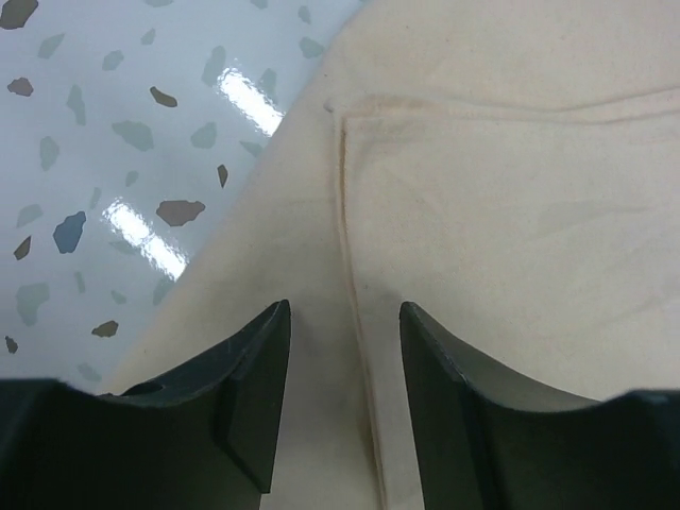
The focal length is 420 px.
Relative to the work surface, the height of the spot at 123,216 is 0.0in.
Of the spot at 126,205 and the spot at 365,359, the spot at 126,205 is lower.
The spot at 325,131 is 0.9in above the work surface.
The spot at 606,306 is 1.1in above the work surface.
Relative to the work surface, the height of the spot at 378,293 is 1.2in.
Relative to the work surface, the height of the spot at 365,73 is 0.6in.
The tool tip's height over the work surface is 2.2in.
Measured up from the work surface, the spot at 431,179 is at 1.0in.
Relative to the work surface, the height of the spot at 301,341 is 1.1in.
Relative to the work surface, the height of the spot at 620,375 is 1.3in.
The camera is 8.0in above the work surface.
